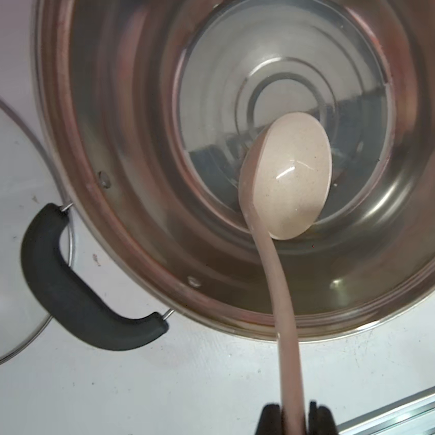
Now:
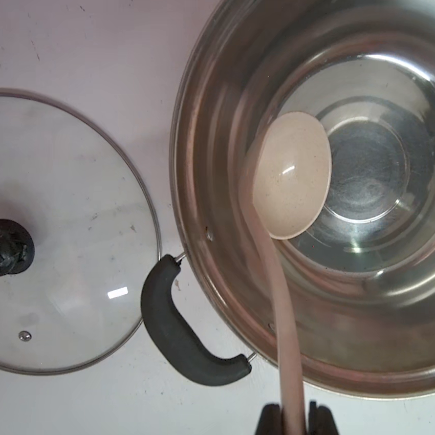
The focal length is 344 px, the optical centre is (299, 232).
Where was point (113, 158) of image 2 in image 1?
[0, 119]
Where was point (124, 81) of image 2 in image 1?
[2, 26]
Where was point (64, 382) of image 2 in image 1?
out of view
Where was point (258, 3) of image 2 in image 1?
out of view
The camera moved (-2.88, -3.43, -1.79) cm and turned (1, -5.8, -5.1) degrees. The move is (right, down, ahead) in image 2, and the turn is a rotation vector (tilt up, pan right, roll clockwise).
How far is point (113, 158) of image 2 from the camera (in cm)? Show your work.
In image 1: (0, 119)
Lens distortion: small, but non-square pixels can throw off triangulation
Depth by eye ≈ 30.4 cm
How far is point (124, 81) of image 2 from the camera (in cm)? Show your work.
In image 1: (2, 26)
Lens distortion: small, but non-square pixels can throw off triangulation
Depth by eye ≈ 29.3 cm
